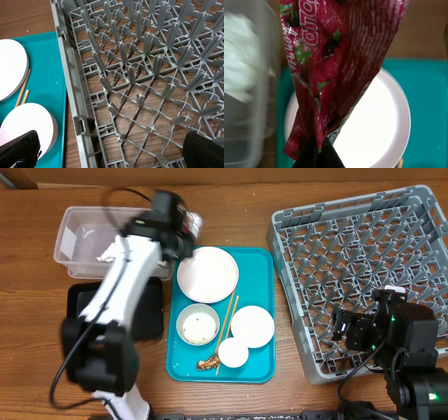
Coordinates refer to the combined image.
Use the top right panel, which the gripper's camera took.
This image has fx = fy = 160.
[INFO] sideways offset of the large white plate near (376,126) from fingertips: right by 91 millimeters
[INFO] Wrist image vertical direction from the gripper's centerline for the red crinkled wrapper near (333,63): up
[INFO] gripper lateral delta to the red crinkled wrapper near (333,63): right by 9 millimeters
[INFO] remaining end effector advance to the large white plate near (376,126): 125 millimeters
